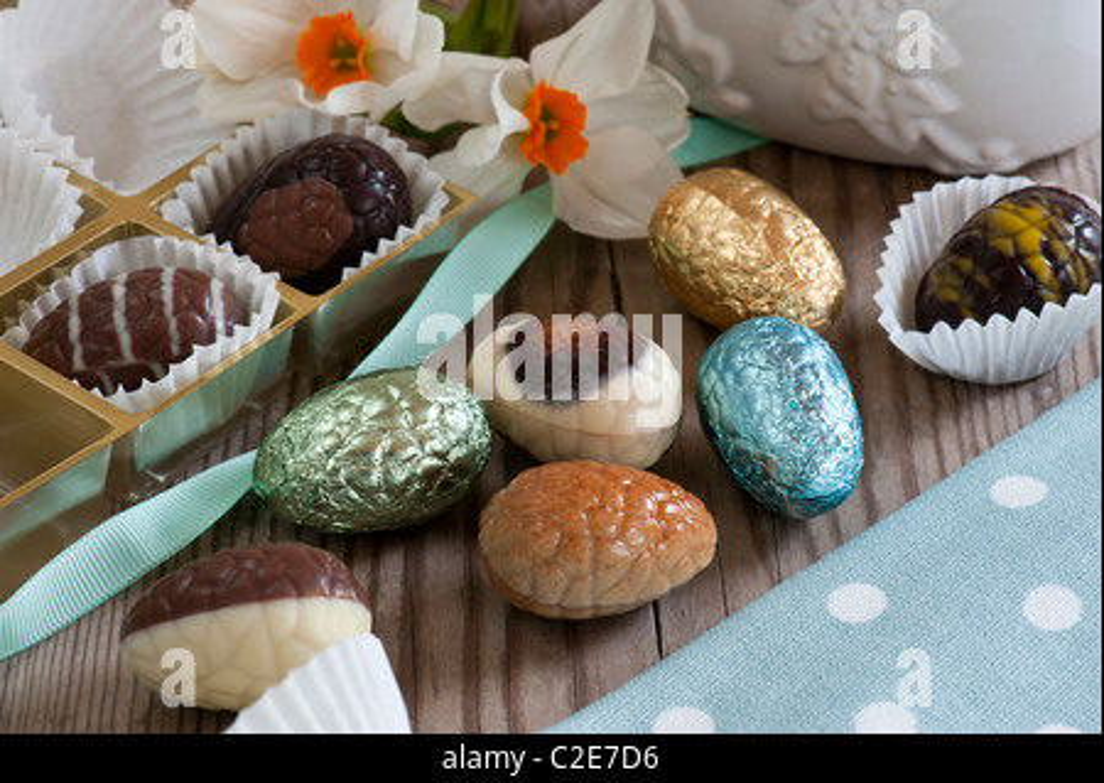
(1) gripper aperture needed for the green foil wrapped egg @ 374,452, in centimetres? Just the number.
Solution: 2.5
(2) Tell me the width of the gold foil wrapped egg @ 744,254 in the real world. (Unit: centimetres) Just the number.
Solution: 2.6
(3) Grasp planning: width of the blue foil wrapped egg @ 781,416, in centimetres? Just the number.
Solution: 2.4
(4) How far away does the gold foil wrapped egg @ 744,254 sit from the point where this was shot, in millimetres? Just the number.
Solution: 415
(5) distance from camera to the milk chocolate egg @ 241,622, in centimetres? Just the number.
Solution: 35.3
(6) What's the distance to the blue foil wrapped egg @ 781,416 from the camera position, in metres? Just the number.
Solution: 0.383
